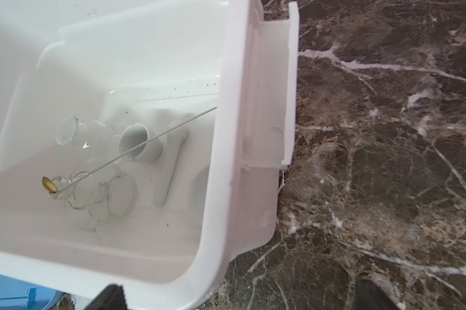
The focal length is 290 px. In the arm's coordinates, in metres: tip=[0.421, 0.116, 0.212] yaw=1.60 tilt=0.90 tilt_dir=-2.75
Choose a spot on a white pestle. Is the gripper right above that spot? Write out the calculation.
White pestle: at (171, 165)
Spot straight below the gripper: (324, 266)
Gap right in the image ≈ -0.167 m
Gap up in the image ≈ 0.103 m
Image right, in the arm's axes = (cos(yaw), sin(yaw)) = (cos(1.60), sin(1.60)) = (-0.029, 1.000)
Image up, in the arm's axes = (-sin(yaw), cos(yaw)) = (-1.000, -0.029)
Move = gap right · image right + gap up · image up = -0.167 · (-0.029, 1.000) + 0.103 · (-1.000, -0.029) = (-0.098, -0.170) m
Goal = tip + move = (0.421, 0.116) + (-0.098, -0.170) = (0.323, -0.054) m
Distance to move = √((-0.098)² + (-0.170)²) = 0.196 m
Lined up (within 0.02 m)? 0.196 ≥ 0.02, so no
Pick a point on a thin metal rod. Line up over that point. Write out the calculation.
Thin metal rod: at (184, 122)
Spot straight below the gripper: (324, 266)
Gap right in the image ≈ -0.154 m
Gap up in the image ≈ 0.155 m
Image right, in the arm's axes = (cos(yaw), sin(yaw)) = (cos(1.60), sin(1.60)) = (-0.029, 1.000)
Image up, in the arm's axes = (-sin(yaw), cos(yaw)) = (-1.000, -0.029)
Move = gap right · image right + gap up · image up = -0.154 · (-0.029, 1.000) + 0.155 · (-1.000, -0.029) = (-0.151, -0.158) m
Goal = tip + move = (0.421, 0.116) + (-0.151, -0.158) = (0.270, -0.042) m
Distance to move = √((-0.151)² + (-0.158)²) = 0.219 m
Lined up before moving (within 0.02 m)? 0.219 ≥ 0.02, so no
